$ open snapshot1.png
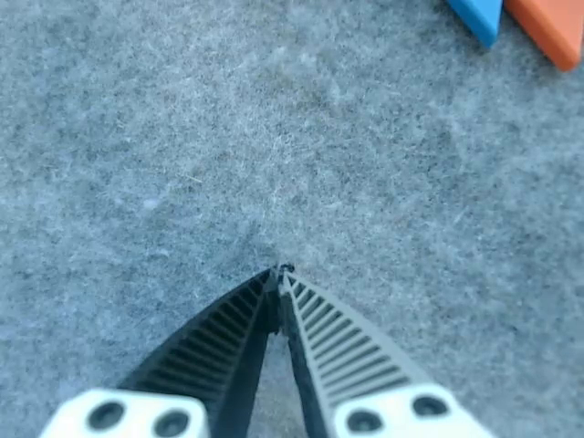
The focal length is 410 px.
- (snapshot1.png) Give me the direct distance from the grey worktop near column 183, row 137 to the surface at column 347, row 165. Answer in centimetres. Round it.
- around 5 cm
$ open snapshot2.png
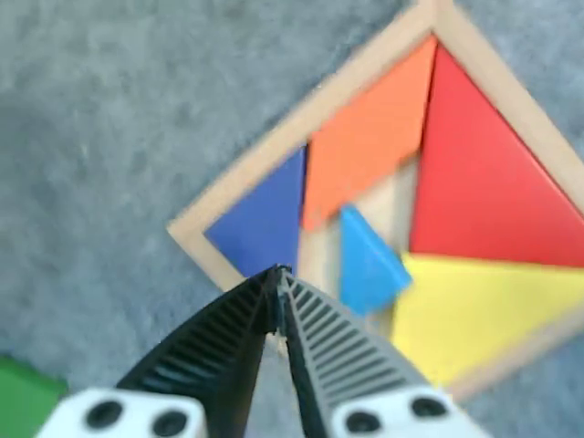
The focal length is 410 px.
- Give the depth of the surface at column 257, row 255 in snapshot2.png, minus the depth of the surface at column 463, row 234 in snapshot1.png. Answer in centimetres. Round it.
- 2 cm
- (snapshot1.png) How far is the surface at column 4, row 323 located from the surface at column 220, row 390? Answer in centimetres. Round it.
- around 10 cm
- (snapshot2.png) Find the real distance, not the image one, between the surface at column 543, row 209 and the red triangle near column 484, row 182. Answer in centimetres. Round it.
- around 2 cm
